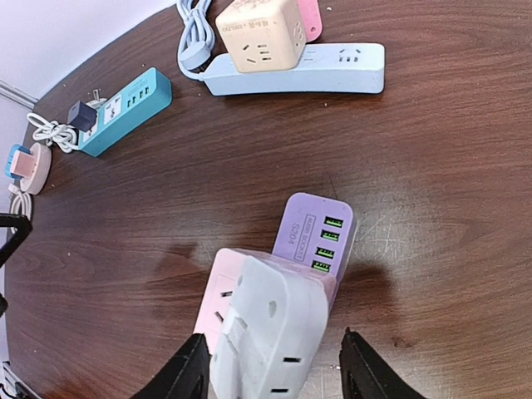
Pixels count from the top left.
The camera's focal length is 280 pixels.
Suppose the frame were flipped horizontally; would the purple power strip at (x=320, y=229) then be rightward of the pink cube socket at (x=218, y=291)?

no

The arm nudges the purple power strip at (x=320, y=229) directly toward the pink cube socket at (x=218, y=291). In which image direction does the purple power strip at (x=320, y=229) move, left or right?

left

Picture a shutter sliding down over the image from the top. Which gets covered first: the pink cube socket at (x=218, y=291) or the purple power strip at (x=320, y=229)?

the purple power strip

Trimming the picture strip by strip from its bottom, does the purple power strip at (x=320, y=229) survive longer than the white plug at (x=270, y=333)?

yes

